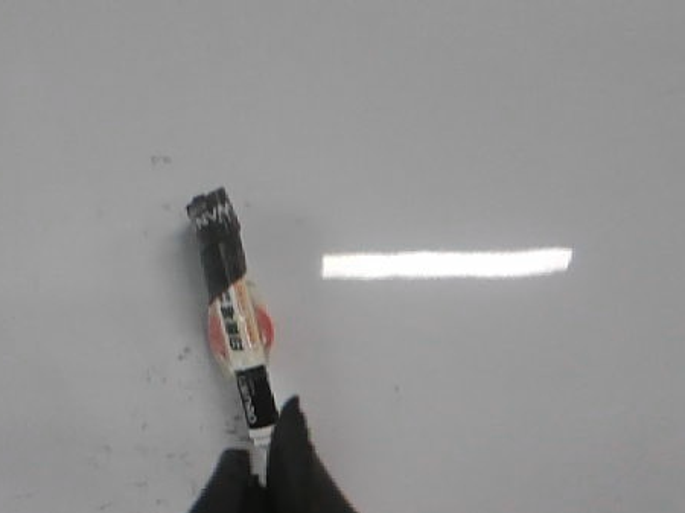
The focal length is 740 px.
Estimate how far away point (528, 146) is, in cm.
34.5
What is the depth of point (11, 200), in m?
0.350
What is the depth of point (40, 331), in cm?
35.3
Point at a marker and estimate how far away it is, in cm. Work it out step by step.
Position in the image: (242, 334)
Opposite edges: (209, 330), (265, 312)
Size in pixels = √((265 − 209)² + (330 − 312)²) = 59 px
Real size ≈ 2.8 cm
Distance from the camera = focal length × real size ÷ size in pixels = 740 × 2.8 ÷ 59 = 35.1 cm
